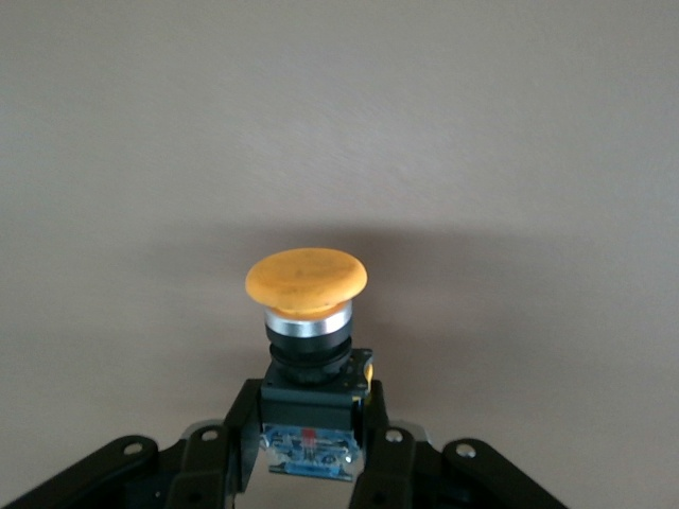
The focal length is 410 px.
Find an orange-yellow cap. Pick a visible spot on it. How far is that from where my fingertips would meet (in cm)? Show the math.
Where the fingertips would meet: at (315, 405), depth ≈ 16.4 cm
Orange-yellow cap: at (305, 281), depth ≈ 13.6 cm
Forward = object depth - fingertip depth = 13.6 - 16.4 = -2.8 cm
Right of the fingertips ≈ -0.1 cm
Down from the fingertips ≈ -5.1 cm
Straight-line distance = √(forward² + right² + down²) = √((-2.8)² + (-0.1)² + (-5.1)²) = 5.8 cm
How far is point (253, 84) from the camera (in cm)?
20.7
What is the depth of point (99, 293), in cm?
22.7
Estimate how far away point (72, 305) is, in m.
0.228
